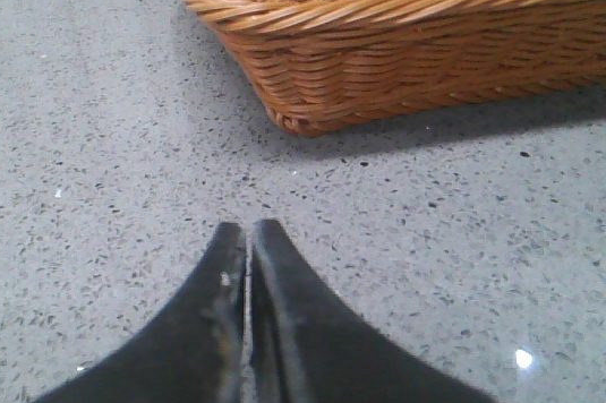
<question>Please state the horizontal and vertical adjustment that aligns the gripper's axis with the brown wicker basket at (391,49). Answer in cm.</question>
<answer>5.0 centimetres to the right, 3.2 centimetres up</answer>
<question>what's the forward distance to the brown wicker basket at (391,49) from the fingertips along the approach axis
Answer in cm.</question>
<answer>8.4 centimetres</answer>
